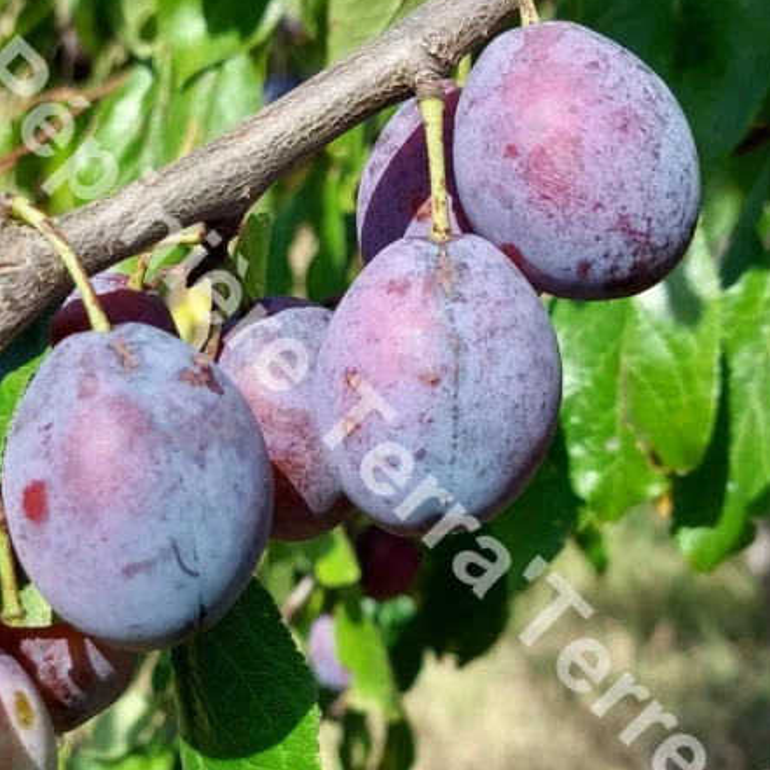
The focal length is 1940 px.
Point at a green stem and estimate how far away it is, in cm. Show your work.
Location: (437, 165)
Edges: (432, 95), (442, 241)
Size in the image = sqrt((442 - 432)**2 + (241 - 95)**2) = 146 px
True size ~ 2.1 cm
Depth = focal length * true size / size in the image = 1940 * 2.1 / 146 = 27.9 cm
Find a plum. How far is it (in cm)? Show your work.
Location: (135, 488)
Edges: (114, 330), (163, 645)
Size in the image = sqrt((163 - 114)**2 + (645 - 330)**2) = 319 px
True size ~ 4.2 cm
Depth = focal length * true size / size in the image = 1940 * 4.2 / 319 = 25.5 cm
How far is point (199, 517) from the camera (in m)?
0.251
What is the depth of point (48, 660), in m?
0.283
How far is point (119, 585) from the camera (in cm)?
25.1
